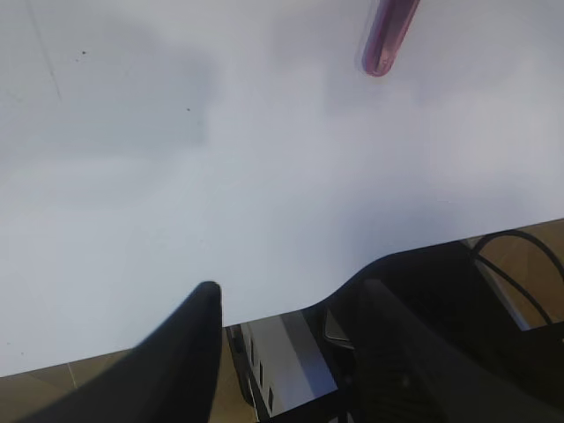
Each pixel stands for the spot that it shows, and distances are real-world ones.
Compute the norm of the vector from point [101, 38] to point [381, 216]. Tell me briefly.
It's about 17 centimetres.
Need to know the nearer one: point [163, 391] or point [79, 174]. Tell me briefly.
Point [163, 391] is nearer.
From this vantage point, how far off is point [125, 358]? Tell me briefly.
8 centimetres or so.
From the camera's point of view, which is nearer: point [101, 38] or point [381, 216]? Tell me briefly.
point [101, 38]
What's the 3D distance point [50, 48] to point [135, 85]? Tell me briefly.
It's about 4 centimetres.
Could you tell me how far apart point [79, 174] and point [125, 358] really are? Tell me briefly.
~16 centimetres
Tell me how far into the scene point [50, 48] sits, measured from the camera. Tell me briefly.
20 centimetres.
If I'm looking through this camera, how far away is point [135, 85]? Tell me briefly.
I'd say 21 centimetres.
